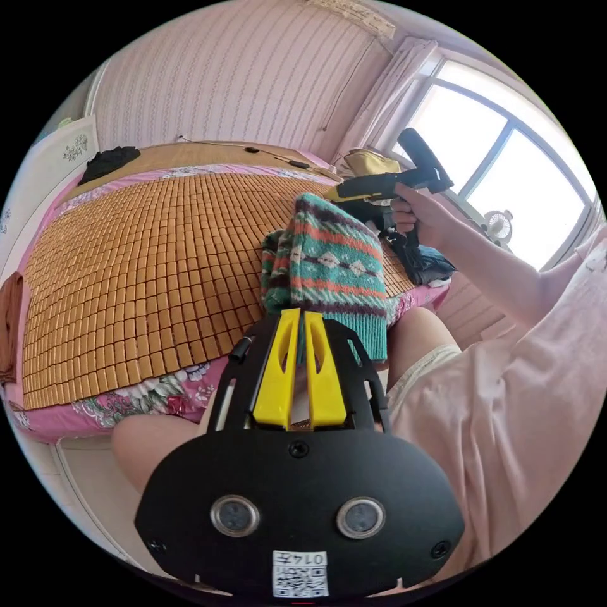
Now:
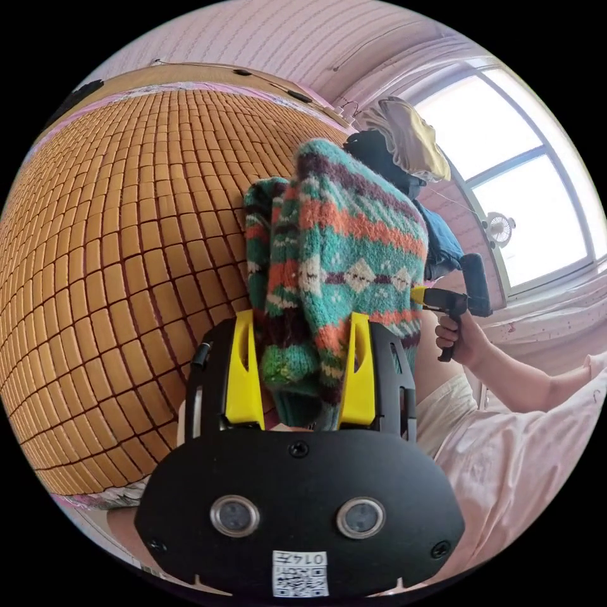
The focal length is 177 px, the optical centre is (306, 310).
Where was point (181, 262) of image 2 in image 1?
[229, 271]
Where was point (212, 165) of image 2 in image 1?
[241, 228]
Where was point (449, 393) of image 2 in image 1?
[433, 359]
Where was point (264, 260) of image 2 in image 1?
[269, 269]
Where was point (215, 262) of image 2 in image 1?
[246, 272]
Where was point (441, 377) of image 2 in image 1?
[427, 349]
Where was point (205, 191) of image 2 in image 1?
[239, 241]
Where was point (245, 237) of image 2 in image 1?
[261, 262]
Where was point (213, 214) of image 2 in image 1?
[244, 252]
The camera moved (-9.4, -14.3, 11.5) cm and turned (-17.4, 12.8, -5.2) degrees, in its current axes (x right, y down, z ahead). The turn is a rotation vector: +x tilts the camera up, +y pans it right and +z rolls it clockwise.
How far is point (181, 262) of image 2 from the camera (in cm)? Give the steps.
Same point in image 1: (229, 271)
Lens distortion: too large to triangulate
Depth by eye ≈ 14.6 cm
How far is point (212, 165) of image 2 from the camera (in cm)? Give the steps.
Same point in image 1: (241, 228)
Lens distortion: too large to triangulate
Depth by eye ≈ 18.6 cm
